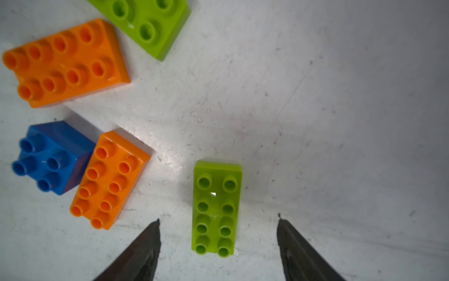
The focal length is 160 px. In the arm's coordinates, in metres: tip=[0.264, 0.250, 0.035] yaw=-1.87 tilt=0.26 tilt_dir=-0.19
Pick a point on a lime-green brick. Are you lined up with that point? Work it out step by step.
Lime-green brick: at (152, 20)
Where the gripper would land: (222, 220)
Gap right in the picture: about -0.037 m
Gap up in the picture: about 0.109 m
Picture right, in the arm's axes = (cos(yaw), sin(yaw)) = (cos(-1.87), sin(-1.87)) = (-0.295, -0.956)
Picture up, in the arm's axes = (-sin(yaw), cos(yaw)) = (0.956, -0.295)
Move = gap right * picture right + gap up * picture up = -0.037 * (-0.295, -0.956) + 0.109 * (0.956, -0.295) = (0.115, 0.003) m
New position = tip + move = (0.264, 0.250) + (0.115, 0.003) = (0.379, 0.253) m
Distance to move = sqrt(0.115^2 + 0.003^2) = 0.115 m
Lined up (within 0.02 m)? 0.115 >= 0.02, so no
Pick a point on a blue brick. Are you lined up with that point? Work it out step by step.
Blue brick: at (56, 150)
Where the gripper would land: (222, 220)
Gap right in the picture: about -0.097 m
Gap up in the picture: about 0.044 m
Picture right, in the arm's axes = (cos(yaw), sin(yaw)) = (cos(-1.87), sin(-1.87)) = (-0.295, -0.956)
Picture up, in the arm's axes = (-sin(yaw), cos(yaw)) = (0.956, -0.295)
Move = gap right * picture right + gap up * picture up = -0.097 * (-0.295, -0.956) + 0.044 * (0.956, -0.295) = (0.071, 0.080) m
New position = tip + move = (0.264, 0.250) + (0.071, 0.080) = (0.335, 0.330) m
Distance to move = sqrt(0.071^2 + 0.080^2) = 0.107 m
Lined up (within 0.02 m)? 0.107 >= 0.02, so no
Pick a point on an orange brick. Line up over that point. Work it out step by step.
Orange brick: at (69, 64)
Where the gripper would land: (222, 220)
Gap right in the picture: about -0.085 m
Gap up in the picture: about 0.089 m
Picture right, in the arm's axes = (cos(yaw), sin(yaw)) = (cos(-1.87), sin(-1.87)) = (-0.295, -0.956)
Picture up, in the arm's axes = (-sin(yaw), cos(yaw)) = (0.956, -0.295)
Move = gap right * picture right + gap up * picture up = -0.085 * (-0.295, -0.956) + 0.089 * (0.956, -0.295) = (0.110, 0.055) m
New position = tip + move = (0.264, 0.250) + (0.110, 0.055) = (0.374, 0.305) m
Distance to move = sqrt(0.110^2 + 0.055^2) = 0.123 m
Lined up already (within 0.02 m)? 0.123 >= 0.02, so no
